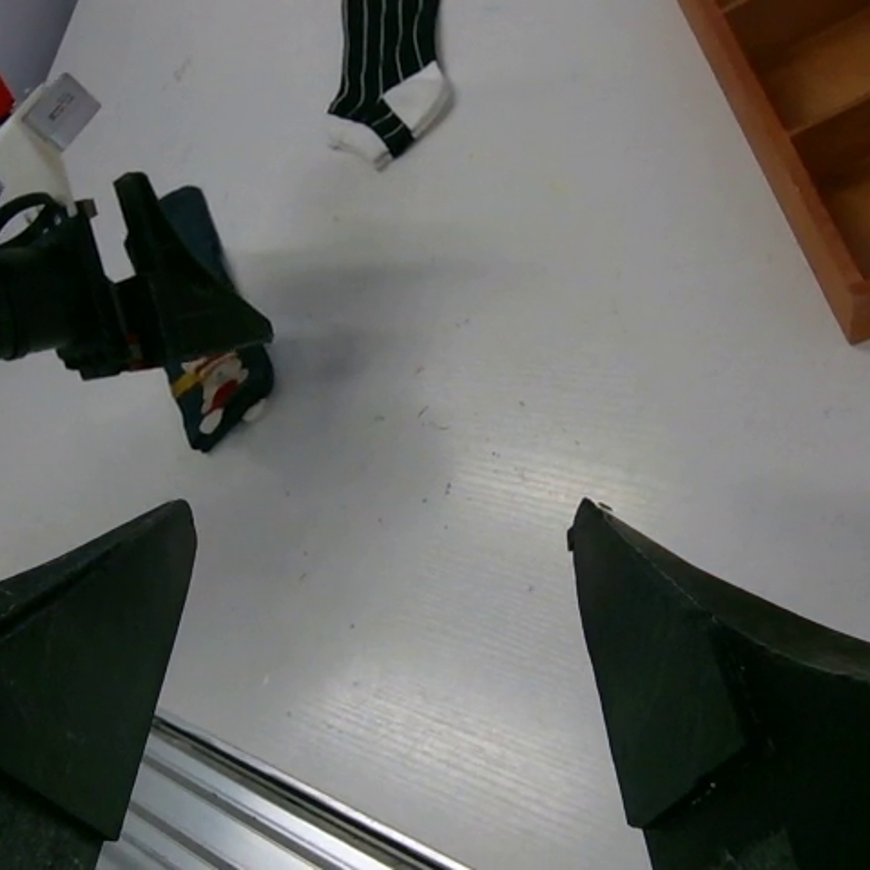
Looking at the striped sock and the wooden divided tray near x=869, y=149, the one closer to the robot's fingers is the wooden divided tray.
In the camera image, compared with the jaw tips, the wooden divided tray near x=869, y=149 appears higher.
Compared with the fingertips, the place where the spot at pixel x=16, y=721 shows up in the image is lower.
